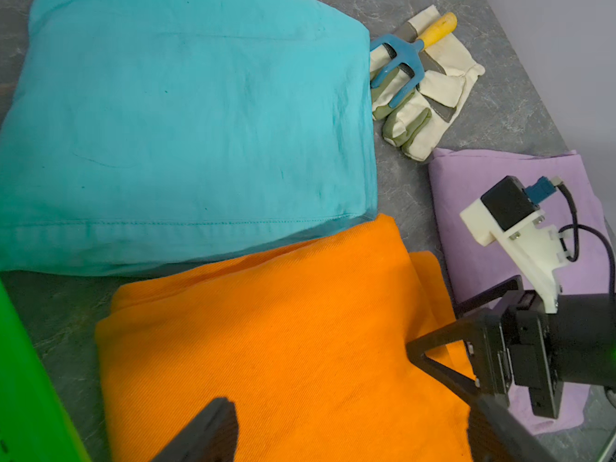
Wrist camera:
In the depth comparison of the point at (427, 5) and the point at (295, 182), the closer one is the point at (295, 182).
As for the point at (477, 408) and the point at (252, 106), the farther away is the point at (252, 106).
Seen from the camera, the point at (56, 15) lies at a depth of 25 centimeters.
